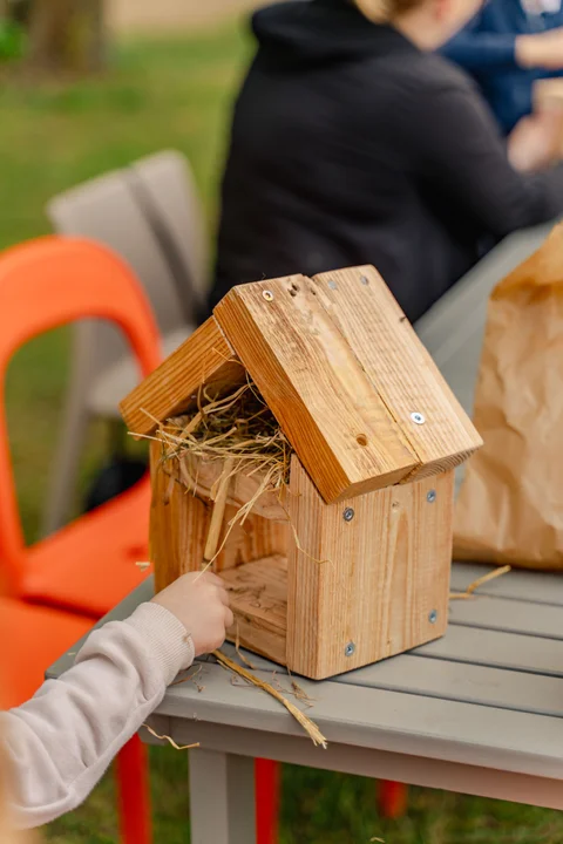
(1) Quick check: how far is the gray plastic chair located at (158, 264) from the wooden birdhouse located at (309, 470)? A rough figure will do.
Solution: About 1.5 m.
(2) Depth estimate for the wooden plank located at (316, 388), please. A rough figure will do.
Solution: About 1.1 m.
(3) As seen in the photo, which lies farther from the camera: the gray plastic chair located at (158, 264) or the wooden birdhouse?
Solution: The gray plastic chair.
